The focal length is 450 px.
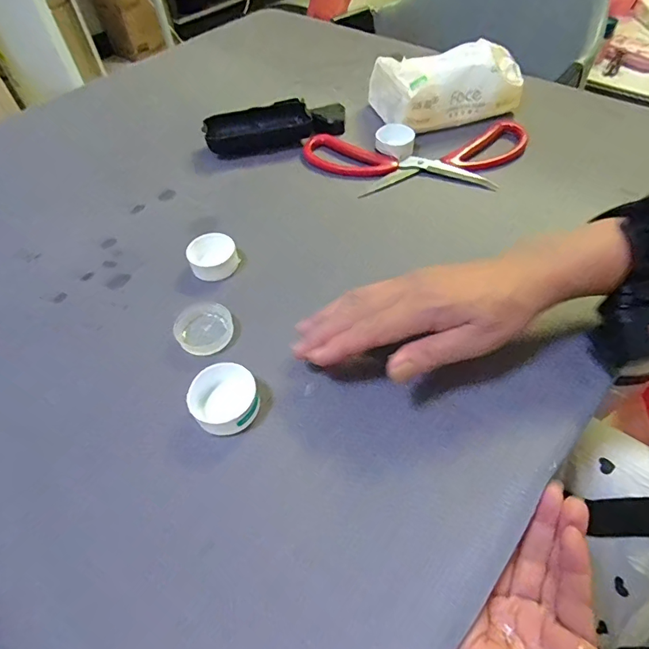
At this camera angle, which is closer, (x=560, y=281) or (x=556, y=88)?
(x=560, y=281)

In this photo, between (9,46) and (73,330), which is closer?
(73,330)

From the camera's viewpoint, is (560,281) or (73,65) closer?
(560,281)

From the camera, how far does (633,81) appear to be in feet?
4.488

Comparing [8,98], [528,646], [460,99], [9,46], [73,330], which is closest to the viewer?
[528,646]

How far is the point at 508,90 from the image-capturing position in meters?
0.475

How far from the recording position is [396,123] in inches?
18.26

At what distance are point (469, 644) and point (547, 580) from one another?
0.188 feet

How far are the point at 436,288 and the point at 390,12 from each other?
1.129m

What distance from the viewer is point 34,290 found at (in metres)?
0.372

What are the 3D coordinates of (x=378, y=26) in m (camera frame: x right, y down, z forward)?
(0.128, -0.699, 1.056)

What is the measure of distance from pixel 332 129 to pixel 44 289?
326 millimetres

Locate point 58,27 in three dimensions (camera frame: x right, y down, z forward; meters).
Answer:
(-1.157, -1.292, 1.961)

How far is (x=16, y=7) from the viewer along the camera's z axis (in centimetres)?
186.9

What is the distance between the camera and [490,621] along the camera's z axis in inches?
9.24

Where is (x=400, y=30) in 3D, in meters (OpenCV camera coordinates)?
(0.189, -0.736, 1.125)

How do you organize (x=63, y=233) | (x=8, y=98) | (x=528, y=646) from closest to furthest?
(x=528, y=646) → (x=63, y=233) → (x=8, y=98)

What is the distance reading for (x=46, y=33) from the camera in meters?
1.965

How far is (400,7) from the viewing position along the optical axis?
44.26 inches

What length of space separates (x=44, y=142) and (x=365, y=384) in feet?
1.572

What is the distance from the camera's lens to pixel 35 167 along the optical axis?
0.494m

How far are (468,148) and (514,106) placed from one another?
0.095 metres

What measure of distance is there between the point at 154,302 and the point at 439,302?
222 mm
